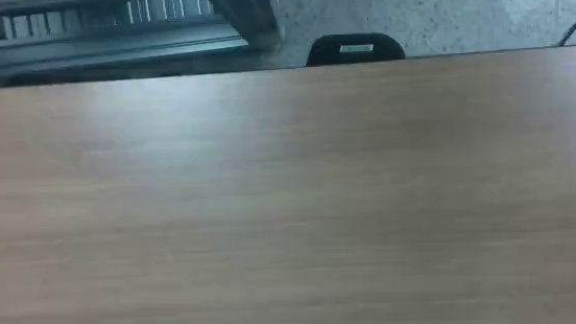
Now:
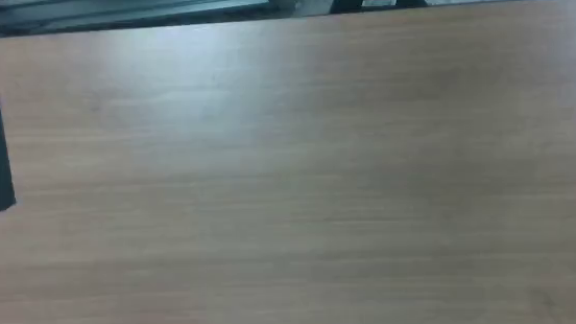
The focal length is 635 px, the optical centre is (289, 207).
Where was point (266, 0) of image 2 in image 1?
[245, 43]
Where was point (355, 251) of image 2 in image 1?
[337, 297]
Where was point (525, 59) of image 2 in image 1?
[500, 108]
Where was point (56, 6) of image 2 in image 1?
[37, 49]
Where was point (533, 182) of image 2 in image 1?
[512, 227]
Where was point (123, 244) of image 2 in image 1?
[103, 294]
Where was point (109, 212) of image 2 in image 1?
[89, 262]
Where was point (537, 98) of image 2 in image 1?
[513, 146]
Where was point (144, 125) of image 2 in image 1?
[125, 175]
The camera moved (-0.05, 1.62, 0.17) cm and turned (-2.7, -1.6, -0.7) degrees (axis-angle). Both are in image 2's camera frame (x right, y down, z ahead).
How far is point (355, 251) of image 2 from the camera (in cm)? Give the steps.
Same point in image 1: (337, 297)
Lens distortion: small
With the camera's turn undone = (337, 297) rotated by (2.7, 1.6, 0.7) degrees = (354, 268)
Shift in y = 268 - 251 = 17 px
Pixels from centre = 268 - 207 = 61 px
Depth = (focal length × move down - pixels from centre × move ahead) / shift = (635 × 1.62 - 61 × 0.17) / 17 = (1028.7 - 10.37) / 17 = 1018.33 / 17 = 59.9 cm
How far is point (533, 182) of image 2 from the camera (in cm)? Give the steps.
Same point in image 1: (512, 227)
Lens distortion: small
With the camera's turn undone = (512, 227) rotated by (2.7, 1.6, 0.7) degrees = (532, 200)
Shift in y = 200 - 182 = 18 px
Pixels from centre = 200 - 207 = -7 px
Depth = (focal length × move down - pixels from centre × move ahead) / shift = (635 × 1.62 - (-7) × 0.17) / 18 = (1028.7 - (-1.19)) / 18 = 1029.89 / 18 = 57.2 cm
